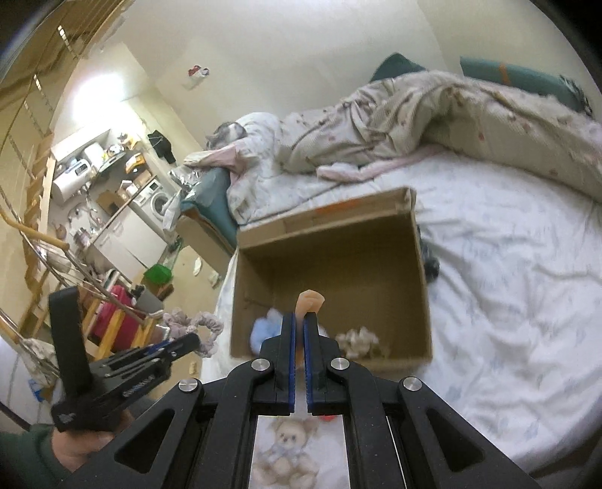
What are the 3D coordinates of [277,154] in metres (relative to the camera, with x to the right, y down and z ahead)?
(-0.089, -0.441, 0.889)

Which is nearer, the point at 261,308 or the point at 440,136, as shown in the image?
the point at 261,308

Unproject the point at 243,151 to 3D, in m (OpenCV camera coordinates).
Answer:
(-0.194, -0.382, 0.726)

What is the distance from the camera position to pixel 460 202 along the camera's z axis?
0.41 meters

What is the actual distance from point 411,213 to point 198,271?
1.84m

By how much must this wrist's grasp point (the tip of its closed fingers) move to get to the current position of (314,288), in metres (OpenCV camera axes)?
(0.026, 0.012, 0.282)

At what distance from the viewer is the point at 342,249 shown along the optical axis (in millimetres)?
377

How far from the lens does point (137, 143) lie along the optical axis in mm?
2311

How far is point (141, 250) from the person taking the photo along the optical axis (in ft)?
7.55

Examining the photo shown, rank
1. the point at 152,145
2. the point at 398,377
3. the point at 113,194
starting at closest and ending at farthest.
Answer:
1. the point at 398,377
2. the point at 113,194
3. the point at 152,145

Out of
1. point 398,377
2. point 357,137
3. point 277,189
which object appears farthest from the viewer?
point 277,189

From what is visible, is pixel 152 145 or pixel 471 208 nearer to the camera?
pixel 471 208

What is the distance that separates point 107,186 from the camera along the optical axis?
217.9 centimetres

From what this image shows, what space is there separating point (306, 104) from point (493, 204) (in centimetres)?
155.3

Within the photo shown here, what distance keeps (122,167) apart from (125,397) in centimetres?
350.3

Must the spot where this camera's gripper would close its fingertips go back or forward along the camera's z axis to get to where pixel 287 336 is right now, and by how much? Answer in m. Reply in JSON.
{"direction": "back", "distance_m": 0.034}

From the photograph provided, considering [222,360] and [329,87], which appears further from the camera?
[329,87]

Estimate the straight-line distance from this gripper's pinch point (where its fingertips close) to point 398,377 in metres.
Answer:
0.24

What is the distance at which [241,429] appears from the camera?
0.05 metres

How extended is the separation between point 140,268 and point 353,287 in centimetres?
268.8

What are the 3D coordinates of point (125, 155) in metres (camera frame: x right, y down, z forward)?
(-2.403, -1.459, 2.271)

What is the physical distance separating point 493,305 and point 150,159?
11.851 ft

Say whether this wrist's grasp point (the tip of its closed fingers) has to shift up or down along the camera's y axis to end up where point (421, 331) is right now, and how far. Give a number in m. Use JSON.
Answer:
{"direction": "down", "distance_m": 0.067}

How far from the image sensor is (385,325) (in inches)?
12.84

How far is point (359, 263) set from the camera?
1.258 ft

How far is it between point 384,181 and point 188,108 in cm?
174.0

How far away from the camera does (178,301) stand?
1699 mm
